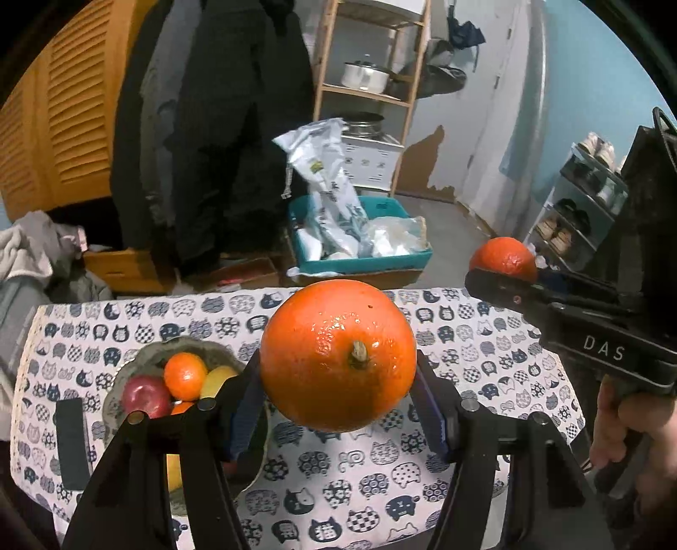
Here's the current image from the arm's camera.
What is the distance between the camera and the spot at pixel 117,281?
Answer:
68.5 cm
Is the spot at pixel 491,107 or the cat-print cloth located at 487,347 the nearer one?
Answer:
The cat-print cloth located at 487,347
the camera and the spot at pixel 198,114 more than 70 cm apart?
Answer:
No
What's the camera's distance to the spot at pixel 386,328?
Answer:
8.6 cm
Tell me how far into the scene the spot at pixel 465,293 sits, measured from the camera.
Answer:
51.3 cm
Find the distance between the spot at pixel 354,410 and the camera.
Answer:
7.9 cm
Estimate depth: the spot at pixel 332,292.
Answer:
9.2 cm
